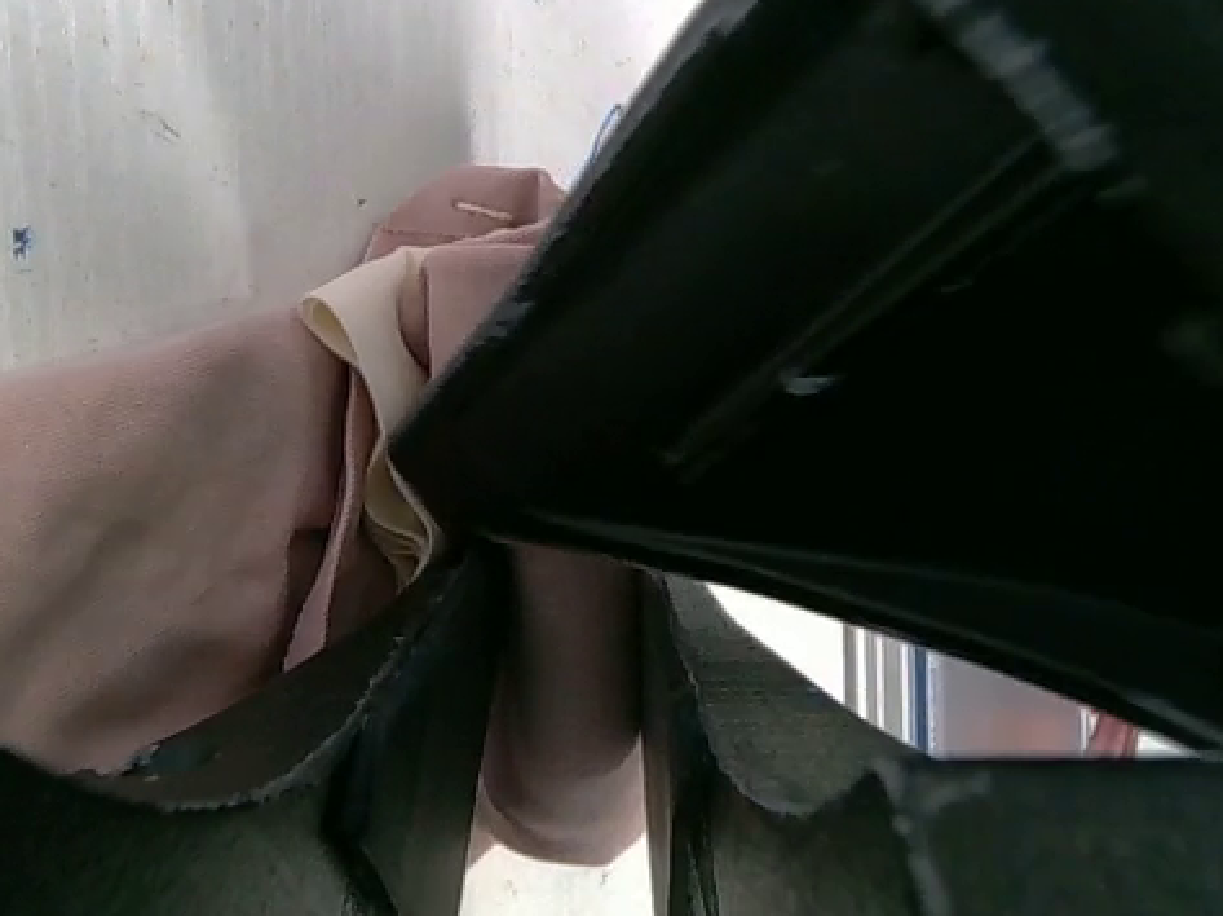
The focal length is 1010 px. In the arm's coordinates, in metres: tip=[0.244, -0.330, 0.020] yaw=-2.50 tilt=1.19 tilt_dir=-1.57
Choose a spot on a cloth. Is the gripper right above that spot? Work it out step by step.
Cloth: at (50, 565)
Where the gripper would land: (461, 540)
Gap right in the picture ≈ -0.067 m
Gap up in the picture ≈ 0.006 m (as if seen from straight overhead; perspective puts the point's pixel below the landing spot)
Picture right, in the arm's axes = (cos(yaw), sin(yaw)) = (cos(-2.50), sin(-2.50)) = (-0.801, -0.598)
Picture up, in the arm's axes = (-sin(yaw), cos(yaw)) = (0.598, -0.801)
Move = gap right · picture right + gap up · picture up = -0.067 · (-0.801, -0.598) + 0.006 · (0.598, -0.801) = (0.057, 0.035) m
New position = tip + move = (0.244, -0.330) + (0.057, 0.035) = (0.301, -0.295) m
Distance to move = √(0.057² + 0.035²) = 0.067 m
Lined up (within 0.02 m)? 0.067 ≥ 0.02, so no
